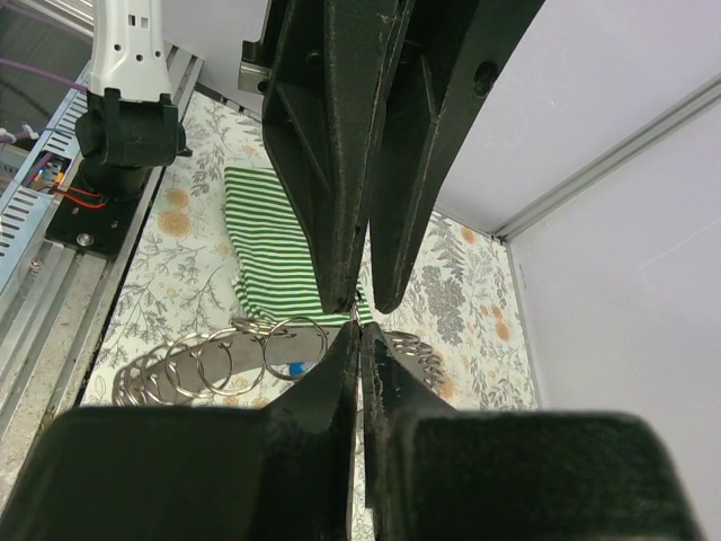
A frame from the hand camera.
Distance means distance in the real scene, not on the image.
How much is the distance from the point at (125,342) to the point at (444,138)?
Roughly 433 millimeters.
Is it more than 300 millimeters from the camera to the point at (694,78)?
Yes.
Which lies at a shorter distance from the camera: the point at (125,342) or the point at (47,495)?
The point at (47,495).
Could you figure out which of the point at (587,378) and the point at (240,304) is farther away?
The point at (587,378).
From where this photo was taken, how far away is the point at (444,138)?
Roughly 134 millimeters.
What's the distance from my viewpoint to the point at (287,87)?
Roughly 149 millimeters.
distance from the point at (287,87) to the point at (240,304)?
Roughly 430 millimeters.
